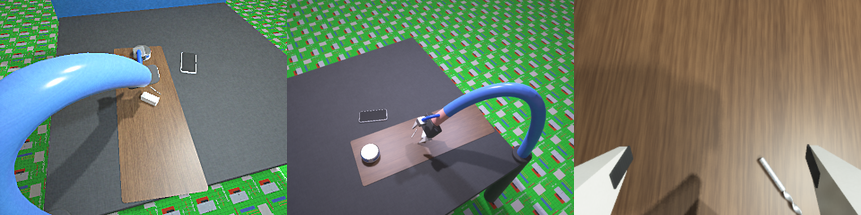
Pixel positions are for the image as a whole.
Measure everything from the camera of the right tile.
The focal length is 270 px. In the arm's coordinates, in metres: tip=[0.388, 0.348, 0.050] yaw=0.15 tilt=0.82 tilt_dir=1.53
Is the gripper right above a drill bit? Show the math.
Drill bit: pixel (785, 193)
Where the gripper would land if lowered straight down: (706, 169)
Gap right in the picture ≈ 0.051 m
Gap up in the picture ≈ -0.015 m
Picture right, in the arm's axes = (cos(yaw), sin(yaw)) = (cos(0.15), sin(0.15)) = (0.989, 0.149)
Picture up, in the arm's axes = (-sin(yaw), cos(yaw)) = (-0.149, 0.989)
Move = gap right × picture right + gap up × picture up = 0.051 × (0.989, 0.149) + (-0.015) × (-0.149, 0.989) = (0.053, -0.007) m
New position = tip + move = (0.388, 0.348) + (0.053, -0.007) = (0.441, 0.341) m
Distance to move = √(0.053² + (-0.007)²) = 0.053 m
Lined up (within 0.02 m)? 0.053 ≥ 0.02, so no
